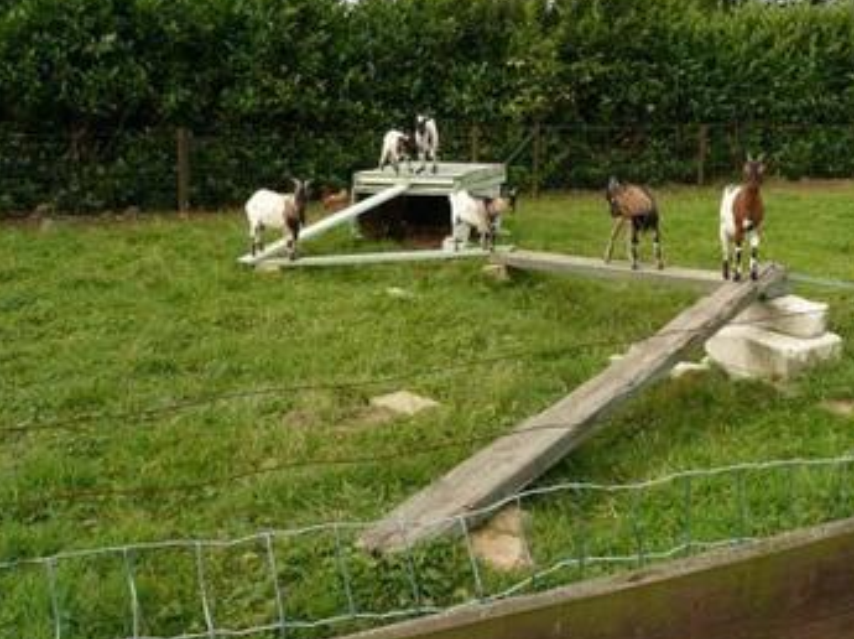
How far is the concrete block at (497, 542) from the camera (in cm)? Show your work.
Opposite edges: (508, 506), (508, 572)
Real size: about 27.4 cm
Size in pixels = 572 - 506 = 66 px
Focal length: about 940 px
Distance from the camera = focal length * real size / size in pixels = 940 * 27.4 / 66 = 390.2 cm
